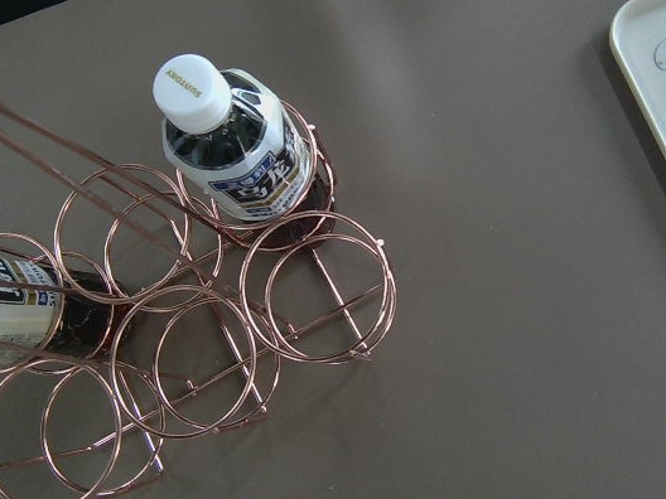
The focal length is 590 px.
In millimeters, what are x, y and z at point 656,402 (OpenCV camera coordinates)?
(222, 105, 394)

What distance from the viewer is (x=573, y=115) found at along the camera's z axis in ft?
1.464

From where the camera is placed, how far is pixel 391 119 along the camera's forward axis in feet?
1.535

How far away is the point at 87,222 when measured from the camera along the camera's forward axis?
1.603 feet

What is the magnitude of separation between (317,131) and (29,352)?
261 mm

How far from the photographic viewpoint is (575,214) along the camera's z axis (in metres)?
0.430

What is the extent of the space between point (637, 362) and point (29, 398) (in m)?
0.455

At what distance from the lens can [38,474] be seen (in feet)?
1.472

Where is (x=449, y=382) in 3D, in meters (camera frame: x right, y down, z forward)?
(0.084, 0.096, 0.417)

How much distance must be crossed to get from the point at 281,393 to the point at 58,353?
15.5cm

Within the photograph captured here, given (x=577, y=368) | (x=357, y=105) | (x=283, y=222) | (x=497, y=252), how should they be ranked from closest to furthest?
(x=283, y=222) < (x=577, y=368) < (x=497, y=252) < (x=357, y=105)

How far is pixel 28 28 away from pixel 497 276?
466mm

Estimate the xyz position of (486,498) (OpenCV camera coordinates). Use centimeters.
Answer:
(10.5, 17.1, 39.7)

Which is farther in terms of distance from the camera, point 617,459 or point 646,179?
point 646,179

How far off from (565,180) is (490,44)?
12.7cm

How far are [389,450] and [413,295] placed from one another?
112 mm

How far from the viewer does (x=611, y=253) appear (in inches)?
16.52

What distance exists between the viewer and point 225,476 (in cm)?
42.7

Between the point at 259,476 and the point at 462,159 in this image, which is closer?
the point at 259,476

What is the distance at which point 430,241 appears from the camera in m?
0.442

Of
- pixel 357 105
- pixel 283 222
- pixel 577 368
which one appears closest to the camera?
pixel 283 222

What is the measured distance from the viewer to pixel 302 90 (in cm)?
48.5
